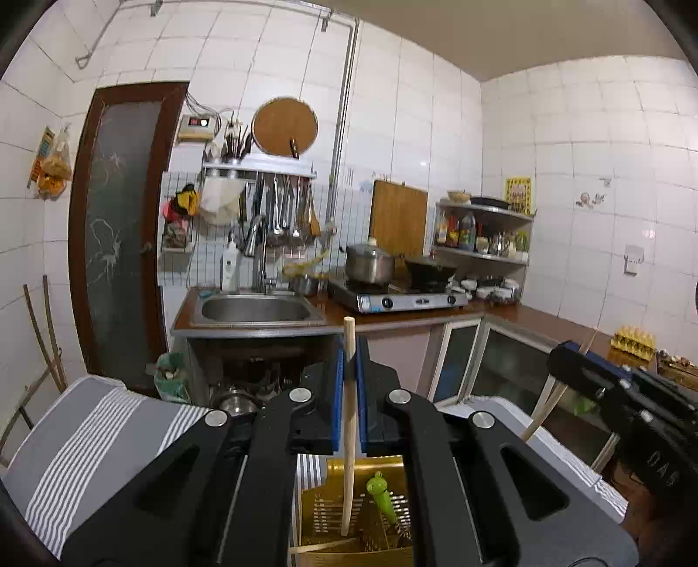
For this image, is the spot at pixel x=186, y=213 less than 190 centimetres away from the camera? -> yes
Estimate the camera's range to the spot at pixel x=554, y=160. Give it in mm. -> Estimated at 1378 millimetres.
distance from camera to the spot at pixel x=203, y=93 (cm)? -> Close to 104.1 centimetres.
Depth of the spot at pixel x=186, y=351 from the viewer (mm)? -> Looks like 805 millimetres.
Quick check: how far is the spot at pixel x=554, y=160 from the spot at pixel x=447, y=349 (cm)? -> It's about 155.5 centimetres.
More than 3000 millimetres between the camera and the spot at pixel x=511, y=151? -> no
